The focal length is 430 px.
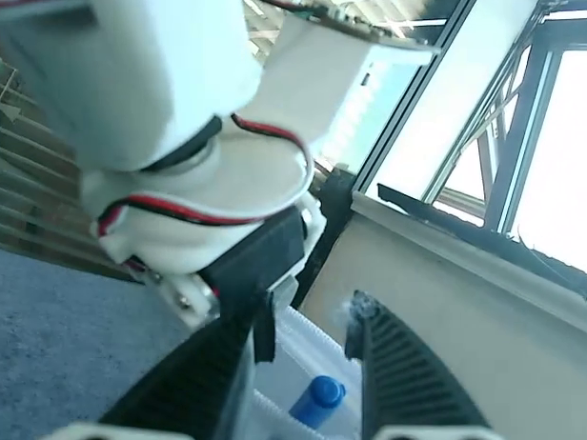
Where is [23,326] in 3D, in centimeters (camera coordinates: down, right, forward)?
(9.5, -24.2, 39.4)

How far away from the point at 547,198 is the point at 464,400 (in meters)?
0.904

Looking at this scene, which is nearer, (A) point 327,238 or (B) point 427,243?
(B) point 427,243

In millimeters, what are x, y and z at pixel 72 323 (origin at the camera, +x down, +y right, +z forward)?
(103, -220, 439)

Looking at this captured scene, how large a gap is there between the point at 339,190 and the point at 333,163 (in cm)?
4.9

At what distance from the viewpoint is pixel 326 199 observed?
0.739 m

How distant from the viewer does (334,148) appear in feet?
2.417

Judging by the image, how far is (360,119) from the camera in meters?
0.740

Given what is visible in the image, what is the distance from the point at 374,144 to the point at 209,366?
0.695 meters

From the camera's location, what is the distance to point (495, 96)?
0.862m

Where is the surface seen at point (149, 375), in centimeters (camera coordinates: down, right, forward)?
(3.3, -3.0, 9.2)

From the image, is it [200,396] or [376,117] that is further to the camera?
[376,117]

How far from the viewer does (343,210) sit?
2.461ft

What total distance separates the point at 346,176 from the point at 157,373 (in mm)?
671

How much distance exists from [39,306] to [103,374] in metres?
0.110

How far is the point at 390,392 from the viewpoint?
0.285ft

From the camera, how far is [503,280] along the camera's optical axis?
19.41 inches

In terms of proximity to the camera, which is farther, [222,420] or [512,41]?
[512,41]

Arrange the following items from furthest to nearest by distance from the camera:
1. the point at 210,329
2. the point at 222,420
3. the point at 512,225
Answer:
the point at 512,225 > the point at 210,329 > the point at 222,420

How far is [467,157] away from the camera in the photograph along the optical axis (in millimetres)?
878

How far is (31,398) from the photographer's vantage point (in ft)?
1.043

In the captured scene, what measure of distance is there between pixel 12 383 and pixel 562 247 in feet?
2.861

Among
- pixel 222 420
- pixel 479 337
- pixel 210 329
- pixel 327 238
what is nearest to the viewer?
pixel 222 420
